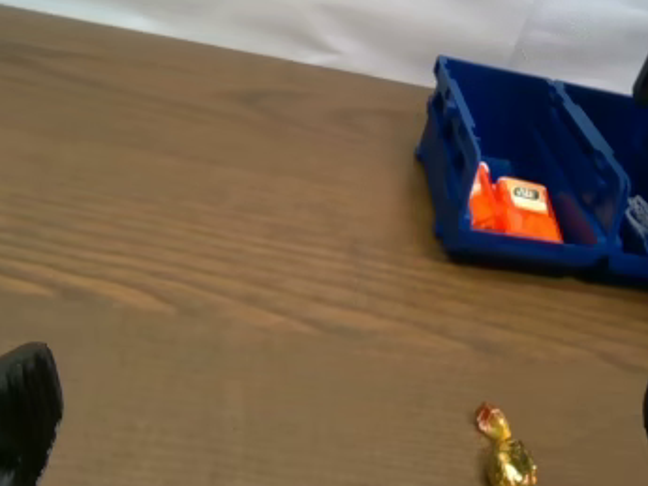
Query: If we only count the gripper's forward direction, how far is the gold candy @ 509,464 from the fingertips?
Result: Along the tool axis, the gold candy @ 509,464 sits beyond the tool tip by 114 millimeters.
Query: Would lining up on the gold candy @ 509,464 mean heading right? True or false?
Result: True
